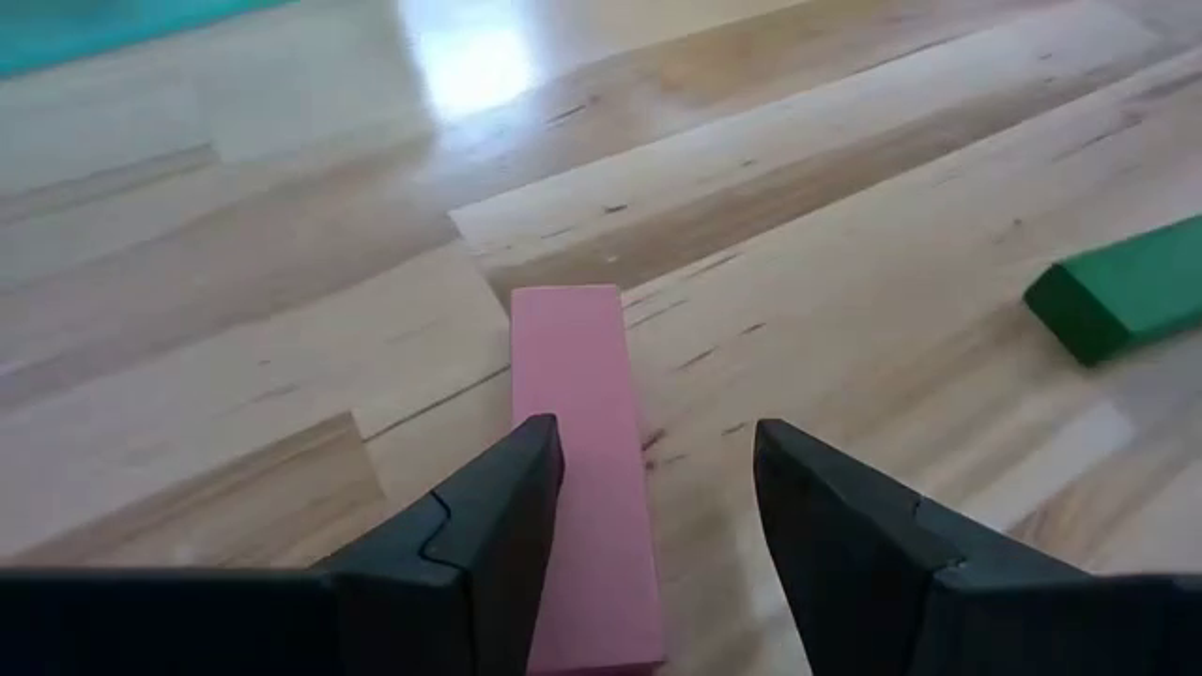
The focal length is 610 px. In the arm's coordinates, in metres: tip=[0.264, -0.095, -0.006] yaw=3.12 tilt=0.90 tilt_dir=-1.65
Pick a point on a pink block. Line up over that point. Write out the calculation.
Pink block: pixel (583, 470)
Going straight down, the gripper lands at: (653, 472)
Offset right in the picture: about -0.014 m
Offset up in the picture: about -0.002 m
Picture right, in the arm's axes = (cos(yaw), sin(yaw)) = (cos(3.12), sin(3.12)) = (-1.000, 0.022)
Picture up, in the arm's axes = (-sin(yaw), cos(yaw)) = (-0.022, -1.000)
Move = offset right * picture right + offset up * picture up = -0.014 * (-1.000, 0.022) + (-0.002) * (-0.022, -1.000) = (0.014, 0.002) m
New position = tip + move = (0.264, -0.095) + (0.014, 0.002) = (0.278, -0.093) m
Length of the move = sqrt(0.014^2 + 0.002^2) = 0.014 m
Already lined up (within 0.02 m)? 0.014 < 0.02, so yes
